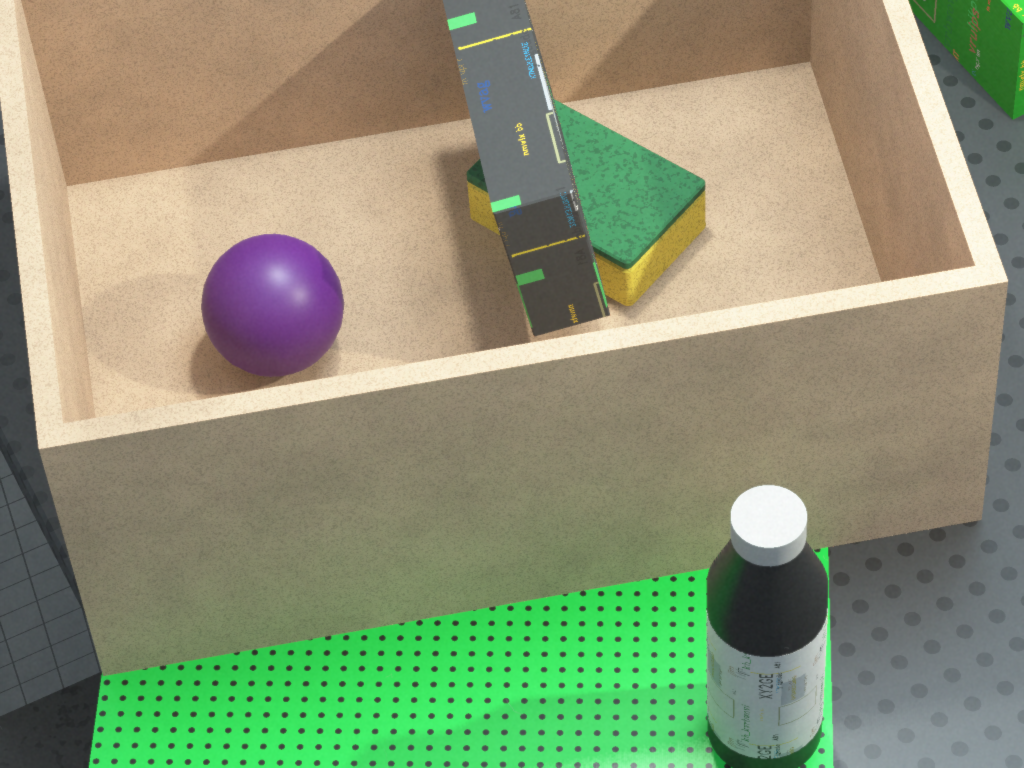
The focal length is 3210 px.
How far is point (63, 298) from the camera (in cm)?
143.1
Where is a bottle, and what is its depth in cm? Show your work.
Position in the image: (766, 635)
Edge pixels: (706, 626), (826, 626)
Size in pixels = 826 − 706 = 120 px
Actual size ≈ 4.9 cm
Distance from the camera = focal length × actual size / size in pixels = 3210 × 4.9 / 120 = 131.1 cm
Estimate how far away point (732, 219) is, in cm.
156.3
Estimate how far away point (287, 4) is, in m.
1.527
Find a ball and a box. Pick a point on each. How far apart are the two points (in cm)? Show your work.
Ball: at (272, 305), depth ≈ 147.0 cm
Box: at (526, 163), depth ≈ 142.5 cm
Difference in the image plane ≈ 13.1 cm
Depth difference = 147.0 − 142.5 = 4.5 cm
Total distance = √(difference in the image plane² + depth difference²) = √(13.1² + 4.5²) = 13.9 cm
